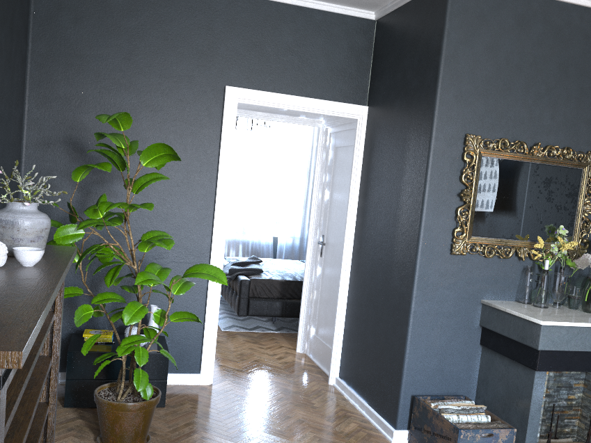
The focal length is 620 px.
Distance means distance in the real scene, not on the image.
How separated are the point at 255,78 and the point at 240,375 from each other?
7.81ft

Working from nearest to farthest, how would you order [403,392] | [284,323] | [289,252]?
[403,392] < [284,323] < [289,252]

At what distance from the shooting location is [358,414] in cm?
442

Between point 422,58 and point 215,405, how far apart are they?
275 centimetres

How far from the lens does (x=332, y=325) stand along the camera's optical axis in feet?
17.6

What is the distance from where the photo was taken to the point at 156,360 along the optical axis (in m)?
4.12

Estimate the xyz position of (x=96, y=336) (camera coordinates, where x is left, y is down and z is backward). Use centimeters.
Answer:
(116, 68, -358)

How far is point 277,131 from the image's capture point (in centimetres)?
944

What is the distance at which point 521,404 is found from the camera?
144 inches

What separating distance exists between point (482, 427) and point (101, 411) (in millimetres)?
2188

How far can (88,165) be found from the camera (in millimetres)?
3322

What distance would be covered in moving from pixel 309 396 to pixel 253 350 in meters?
1.27

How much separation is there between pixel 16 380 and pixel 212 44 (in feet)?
10.3

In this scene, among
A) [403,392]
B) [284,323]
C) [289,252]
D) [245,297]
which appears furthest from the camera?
[289,252]

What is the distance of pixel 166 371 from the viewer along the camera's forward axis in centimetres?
414

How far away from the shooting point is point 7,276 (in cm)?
217

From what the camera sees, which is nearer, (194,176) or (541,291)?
(541,291)

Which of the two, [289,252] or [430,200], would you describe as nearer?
[430,200]

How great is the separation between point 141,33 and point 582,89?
9.99ft

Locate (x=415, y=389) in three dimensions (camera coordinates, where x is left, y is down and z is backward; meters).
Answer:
(-0.79, 1.10, -3.99)

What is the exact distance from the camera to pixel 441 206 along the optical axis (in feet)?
12.9

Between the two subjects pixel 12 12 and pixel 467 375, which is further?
pixel 467 375

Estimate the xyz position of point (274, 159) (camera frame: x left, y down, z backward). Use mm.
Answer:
(318, -940, -9448)
